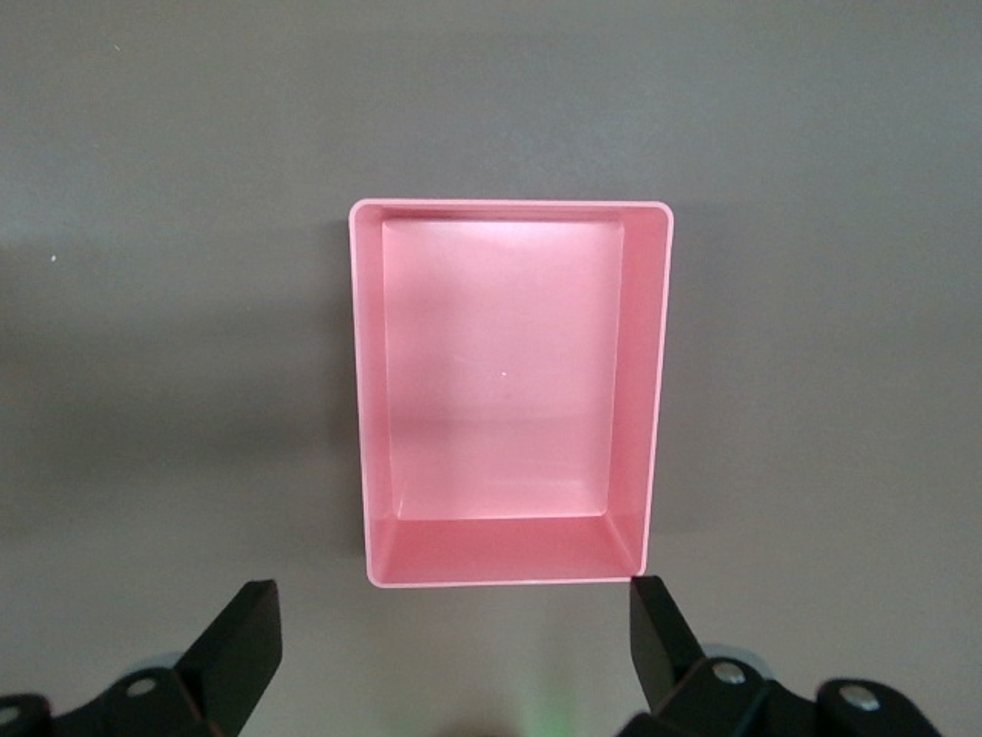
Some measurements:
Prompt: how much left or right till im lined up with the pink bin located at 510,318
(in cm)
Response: Probably 2.9 cm to the right.

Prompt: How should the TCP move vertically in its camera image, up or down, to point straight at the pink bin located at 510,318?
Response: Up, in its own frame.

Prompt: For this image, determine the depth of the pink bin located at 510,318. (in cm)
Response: It's about 55.4 cm away.

